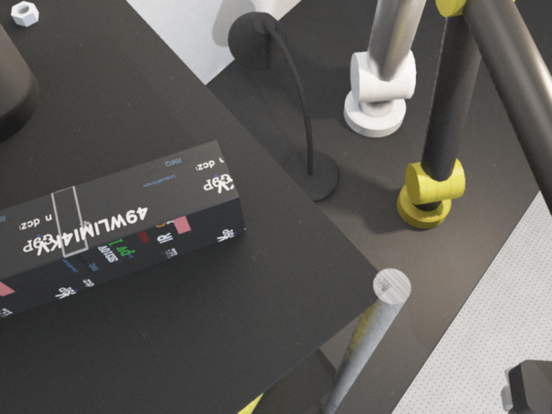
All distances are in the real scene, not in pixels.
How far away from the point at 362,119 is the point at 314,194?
0.20 m

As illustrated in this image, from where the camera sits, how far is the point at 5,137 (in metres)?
0.33

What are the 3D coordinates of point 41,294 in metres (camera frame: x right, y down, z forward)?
(-0.125, 0.046, 0.266)

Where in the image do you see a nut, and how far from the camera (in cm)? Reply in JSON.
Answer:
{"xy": [25, 14], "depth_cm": 37.6}

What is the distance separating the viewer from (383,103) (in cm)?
100.7

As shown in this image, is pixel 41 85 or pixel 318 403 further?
pixel 318 403

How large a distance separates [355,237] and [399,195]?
12.0 cm

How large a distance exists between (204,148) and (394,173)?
0.81 metres

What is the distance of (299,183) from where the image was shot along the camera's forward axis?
1.00 meters

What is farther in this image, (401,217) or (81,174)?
(401,217)

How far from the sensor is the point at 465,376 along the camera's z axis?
1437 mm

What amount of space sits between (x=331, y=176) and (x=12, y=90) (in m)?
0.74

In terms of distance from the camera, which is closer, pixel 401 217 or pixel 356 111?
pixel 401 217

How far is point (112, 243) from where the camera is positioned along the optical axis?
249mm

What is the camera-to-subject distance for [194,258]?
28.7 centimetres

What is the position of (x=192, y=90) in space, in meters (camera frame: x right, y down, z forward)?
(-0.058, -0.081, 0.347)

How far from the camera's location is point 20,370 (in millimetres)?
261

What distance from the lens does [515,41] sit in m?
0.57
